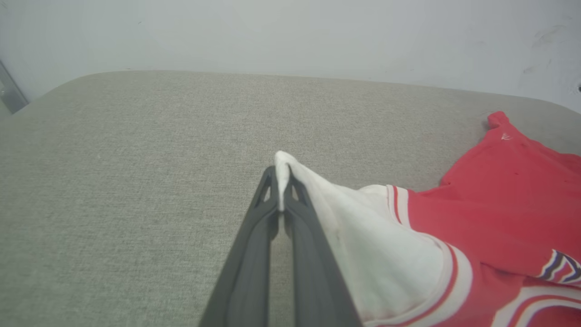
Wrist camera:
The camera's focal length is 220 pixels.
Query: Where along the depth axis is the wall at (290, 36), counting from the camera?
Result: Roughly 52.5cm.
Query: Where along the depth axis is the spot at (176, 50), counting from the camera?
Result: Roughly 53.0cm.
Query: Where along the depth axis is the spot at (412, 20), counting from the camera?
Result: Roughly 51.6cm.
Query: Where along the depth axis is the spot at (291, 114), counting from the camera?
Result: Roughly 29.7cm.
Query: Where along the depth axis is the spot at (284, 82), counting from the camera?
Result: Roughly 39.5cm.
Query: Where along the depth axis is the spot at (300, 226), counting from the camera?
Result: Roughly 7.0cm.
